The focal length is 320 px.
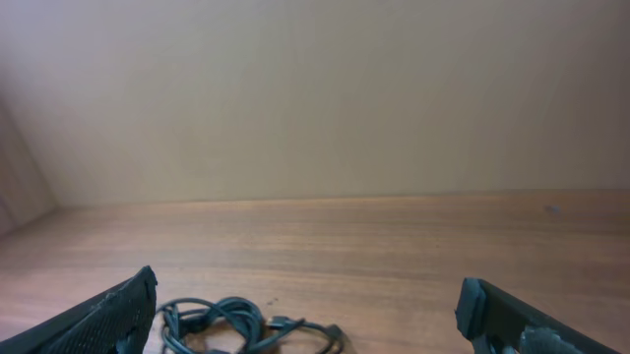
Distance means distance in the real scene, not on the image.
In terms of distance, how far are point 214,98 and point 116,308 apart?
0.631m

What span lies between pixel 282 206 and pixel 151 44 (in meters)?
0.426

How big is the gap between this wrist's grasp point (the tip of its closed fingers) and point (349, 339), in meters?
0.290

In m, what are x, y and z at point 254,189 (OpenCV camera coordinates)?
(-0.129, 0.030, 0.722)

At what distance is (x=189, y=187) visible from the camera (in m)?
0.775

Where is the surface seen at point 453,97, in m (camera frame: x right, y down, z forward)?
(0.235, -0.130, 0.528)

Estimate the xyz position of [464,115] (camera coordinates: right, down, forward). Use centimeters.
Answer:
(25.6, -10.2, 53.5)

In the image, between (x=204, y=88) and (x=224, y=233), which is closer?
(x=224, y=233)

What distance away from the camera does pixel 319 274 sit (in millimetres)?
452

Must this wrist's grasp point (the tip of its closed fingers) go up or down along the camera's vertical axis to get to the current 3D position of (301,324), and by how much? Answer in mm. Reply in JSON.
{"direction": "down", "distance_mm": 136}

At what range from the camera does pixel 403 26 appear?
19.93 inches

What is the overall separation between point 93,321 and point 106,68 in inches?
31.53

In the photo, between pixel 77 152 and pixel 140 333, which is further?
pixel 77 152

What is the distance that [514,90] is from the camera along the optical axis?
499 mm

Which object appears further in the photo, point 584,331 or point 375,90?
point 375,90

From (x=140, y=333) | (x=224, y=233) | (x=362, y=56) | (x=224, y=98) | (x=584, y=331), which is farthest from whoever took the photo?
(x=224, y=98)

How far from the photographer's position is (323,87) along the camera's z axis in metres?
0.584

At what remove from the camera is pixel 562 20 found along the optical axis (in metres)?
0.447

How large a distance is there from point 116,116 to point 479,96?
0.772 metres

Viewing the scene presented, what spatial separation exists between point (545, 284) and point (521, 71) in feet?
1.035

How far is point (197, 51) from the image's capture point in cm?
62.5

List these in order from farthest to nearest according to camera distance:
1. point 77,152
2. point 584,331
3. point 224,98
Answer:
point 77,152, point 224,98, point 584,331

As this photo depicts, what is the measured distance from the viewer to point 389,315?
0.364 meters

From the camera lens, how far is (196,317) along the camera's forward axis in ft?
1.279

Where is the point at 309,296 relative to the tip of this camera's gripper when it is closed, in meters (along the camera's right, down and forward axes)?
(-0.003, 0.122, 0.321)

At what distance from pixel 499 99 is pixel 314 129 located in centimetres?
31.9

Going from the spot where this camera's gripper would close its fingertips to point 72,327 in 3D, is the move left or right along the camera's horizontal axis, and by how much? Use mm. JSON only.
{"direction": "left", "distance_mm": 48}
